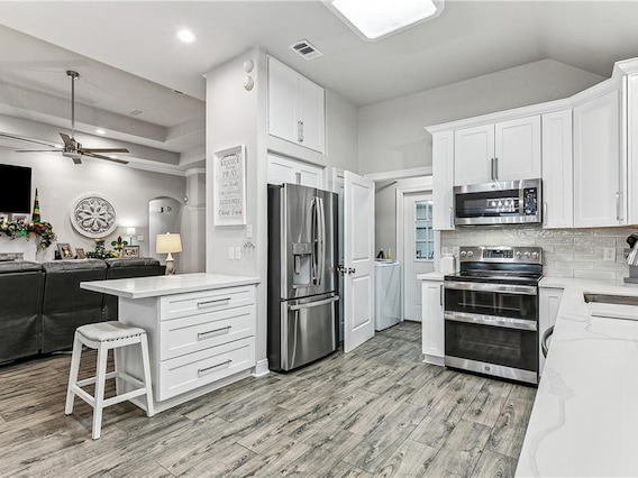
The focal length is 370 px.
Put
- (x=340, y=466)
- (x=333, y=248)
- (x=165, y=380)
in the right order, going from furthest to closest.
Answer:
(x=333, y=248)
(x=165, y=380)
(x=340, y=466)

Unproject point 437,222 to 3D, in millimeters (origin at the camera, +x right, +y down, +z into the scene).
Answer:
(1239, -171, 3953)

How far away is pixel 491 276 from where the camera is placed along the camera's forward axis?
3496mm

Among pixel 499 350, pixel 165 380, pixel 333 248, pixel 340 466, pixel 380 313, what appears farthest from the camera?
pixel 380 313

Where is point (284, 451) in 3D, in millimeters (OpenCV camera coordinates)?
(-199, 1221, 2127)

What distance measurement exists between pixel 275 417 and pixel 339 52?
3.19 metres

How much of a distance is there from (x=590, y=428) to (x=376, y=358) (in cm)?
335

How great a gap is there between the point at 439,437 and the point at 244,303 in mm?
1759

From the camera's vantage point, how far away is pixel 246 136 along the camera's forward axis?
135 inches

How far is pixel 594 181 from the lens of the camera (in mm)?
3087

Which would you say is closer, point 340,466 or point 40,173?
point 340,466

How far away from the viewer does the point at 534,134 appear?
11.2ft

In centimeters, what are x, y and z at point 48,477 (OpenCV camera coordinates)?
(-138, 122, 185)

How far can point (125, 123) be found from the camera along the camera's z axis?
6.15 m

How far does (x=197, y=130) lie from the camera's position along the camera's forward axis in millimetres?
6224

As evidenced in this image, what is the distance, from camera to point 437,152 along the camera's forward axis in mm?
3932

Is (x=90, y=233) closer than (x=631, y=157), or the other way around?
(x=631, y=157)

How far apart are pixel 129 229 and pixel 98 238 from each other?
1.98 ft

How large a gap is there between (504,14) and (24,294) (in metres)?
4.83

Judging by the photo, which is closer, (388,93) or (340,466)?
(340,466)

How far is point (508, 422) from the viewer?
8.24 feet

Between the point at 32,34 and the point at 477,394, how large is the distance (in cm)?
475

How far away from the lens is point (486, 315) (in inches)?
129
